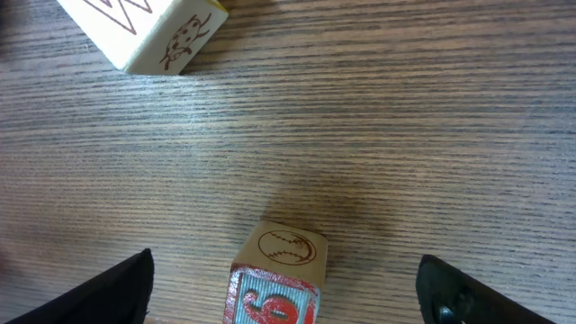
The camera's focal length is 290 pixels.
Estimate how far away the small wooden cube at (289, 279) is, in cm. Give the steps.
Real size ≈ 3.0 cm
Edges: (231, 270), (322, 284)
Size in pixels = √((322 − 231)² + (284 − 270)²) = 92 px
Distance from the camera = focal length × real size / size in pixels = 290 × 3.0 / 92 = 9.5 cm
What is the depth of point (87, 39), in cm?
11.7
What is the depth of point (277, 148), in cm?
11.3
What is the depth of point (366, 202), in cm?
11.0
